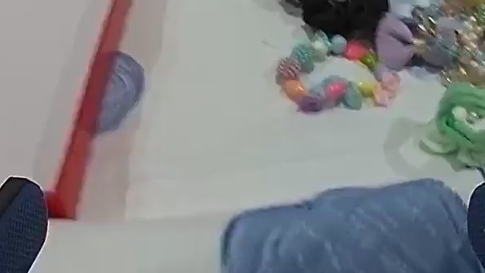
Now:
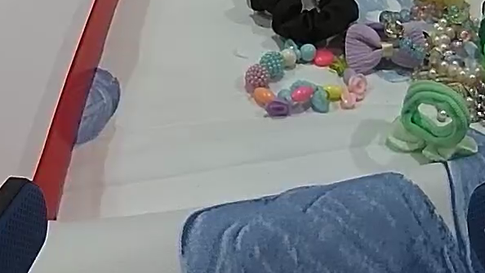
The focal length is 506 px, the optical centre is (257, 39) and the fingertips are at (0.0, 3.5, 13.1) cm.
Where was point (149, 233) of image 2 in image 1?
[179, 234]
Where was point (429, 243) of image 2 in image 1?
[464, 251]
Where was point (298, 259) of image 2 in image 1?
[340, 267]
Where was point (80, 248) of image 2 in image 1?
[112, 252]
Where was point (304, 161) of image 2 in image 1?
[339, 162]
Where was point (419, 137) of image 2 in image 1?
[453, 140]
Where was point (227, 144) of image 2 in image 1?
[259, 140]
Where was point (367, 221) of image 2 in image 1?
[409, 229]
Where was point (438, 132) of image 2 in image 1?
[474, 137]
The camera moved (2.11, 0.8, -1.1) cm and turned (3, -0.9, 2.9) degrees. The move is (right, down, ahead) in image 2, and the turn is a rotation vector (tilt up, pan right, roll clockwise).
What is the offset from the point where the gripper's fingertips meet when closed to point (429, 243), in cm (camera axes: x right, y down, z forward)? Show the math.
Same point in image 1: (464, 251)
Lens distortion: too large to triangulate
Depth by eye ≈ 17.9 cm
Right of the camera ≈ 6.7 cm
Down from the camera ≈ 8.0 cm
Offset = (right, down, depth) - fingertips = (6.7, 8.0, 17.9) - (0.0, 3.5, 13.1) = (6.7, 4.5, 4.8) cm
Between the fingers? no
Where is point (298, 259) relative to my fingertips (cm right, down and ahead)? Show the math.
Same point in image 1: (340, 267)
Lens distortion: too large to triangulate
Depth by eye ≈ 17.0 cm
Right of the camera ≈ 1.5 cm
Down from the camera ≈ 8.0 cm
Offset = (right, down, depth) - fingertips = (1.5, 8.0, 17.0) - (0.0, 3.5, 13.1) = (1.5, 4.5, 3.9) cm
Between the fingers? no
